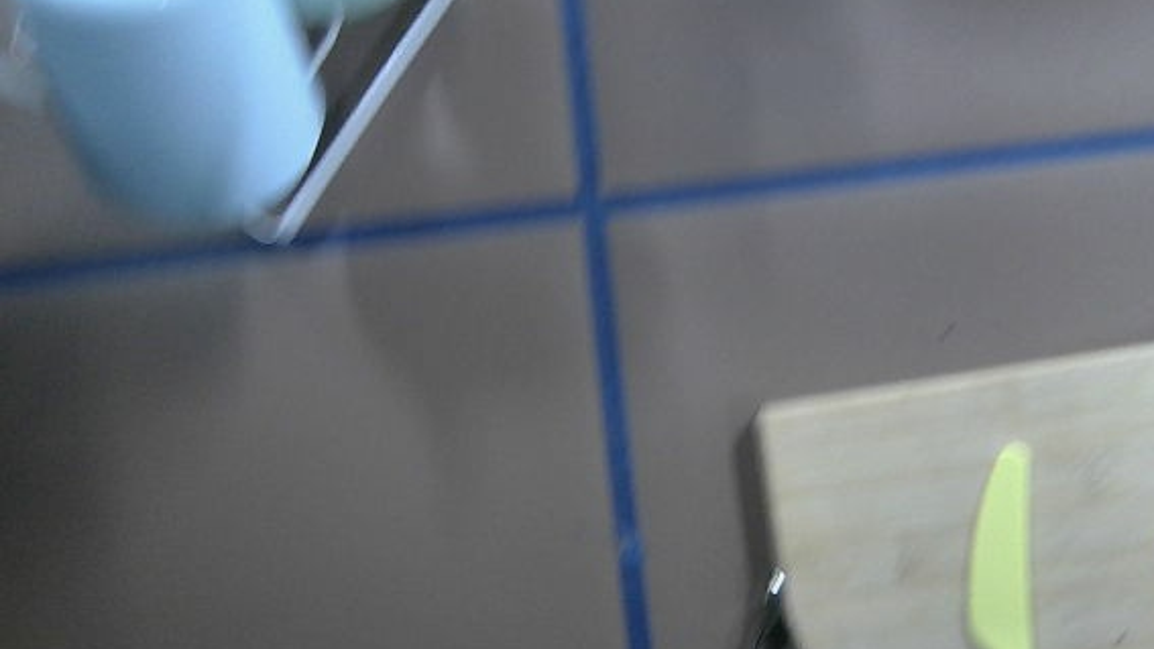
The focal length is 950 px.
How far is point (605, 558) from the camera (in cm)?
37.9
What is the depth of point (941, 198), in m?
0.387
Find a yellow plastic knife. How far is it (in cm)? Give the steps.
Location: (1002, 623)
Endpoints: (972, 636), (1033, 631)
Apparent size = √((1033 - 972)² + (636 - 631)²) = 61 px
Physical size ≈ 2.4 cm
Depth = focal length · physical size / apparent size = 950 · 2.4 / 61 = 37.4 cm
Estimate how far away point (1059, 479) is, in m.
0.369
